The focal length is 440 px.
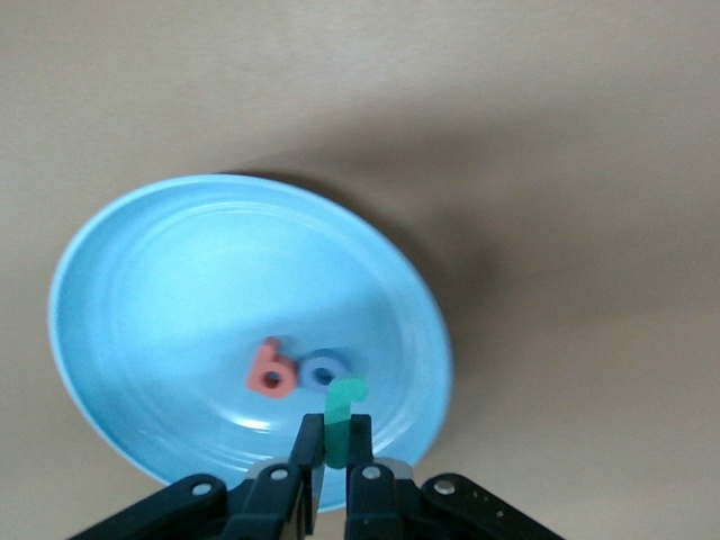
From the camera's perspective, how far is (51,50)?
0.612 feet

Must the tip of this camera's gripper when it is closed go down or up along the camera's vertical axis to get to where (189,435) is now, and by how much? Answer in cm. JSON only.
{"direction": "down", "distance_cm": 3.2}

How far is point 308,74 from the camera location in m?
0.18

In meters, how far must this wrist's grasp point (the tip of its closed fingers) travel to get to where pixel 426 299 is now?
0.07

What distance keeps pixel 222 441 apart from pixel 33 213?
15.8 centimetres

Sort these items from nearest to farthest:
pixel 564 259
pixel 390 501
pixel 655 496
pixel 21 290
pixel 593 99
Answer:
pixel 390 501, pixel 593 99, pixel 564 259, pixel 21 290, pixel 655 496

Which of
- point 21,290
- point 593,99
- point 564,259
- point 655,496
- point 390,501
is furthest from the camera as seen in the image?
point 655,496

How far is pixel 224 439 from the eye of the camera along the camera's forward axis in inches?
10.03

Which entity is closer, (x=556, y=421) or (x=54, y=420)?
(x=556, y=421)

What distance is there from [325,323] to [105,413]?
0.441 feet

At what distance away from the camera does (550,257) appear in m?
0.21

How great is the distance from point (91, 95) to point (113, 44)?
0.081 feet

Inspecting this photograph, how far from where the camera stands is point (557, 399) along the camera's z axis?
0.24m

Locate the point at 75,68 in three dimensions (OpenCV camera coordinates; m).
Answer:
(-0.126, -0.090, 0.189)

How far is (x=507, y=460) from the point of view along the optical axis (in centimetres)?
25.6

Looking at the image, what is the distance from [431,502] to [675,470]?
22.8 cm

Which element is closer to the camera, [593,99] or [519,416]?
[593,99]

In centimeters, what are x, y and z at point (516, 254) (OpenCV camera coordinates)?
(7.3, -1.0, 20.7)

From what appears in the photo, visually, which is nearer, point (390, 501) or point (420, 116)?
point (390, 501)

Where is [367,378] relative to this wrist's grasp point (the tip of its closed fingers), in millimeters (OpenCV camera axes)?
(12, -7, 66)

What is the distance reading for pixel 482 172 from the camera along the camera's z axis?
19.4 centimetres

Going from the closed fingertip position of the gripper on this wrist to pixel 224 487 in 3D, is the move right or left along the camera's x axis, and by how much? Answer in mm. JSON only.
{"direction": "left", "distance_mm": 26}

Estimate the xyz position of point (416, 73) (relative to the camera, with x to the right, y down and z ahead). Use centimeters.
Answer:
(2.2, -8.4, 18.0)

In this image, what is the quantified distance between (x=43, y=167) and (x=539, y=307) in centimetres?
25.1

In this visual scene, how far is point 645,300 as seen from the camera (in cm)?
21.2

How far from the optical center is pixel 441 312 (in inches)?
8.72

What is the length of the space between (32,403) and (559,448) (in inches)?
12.55
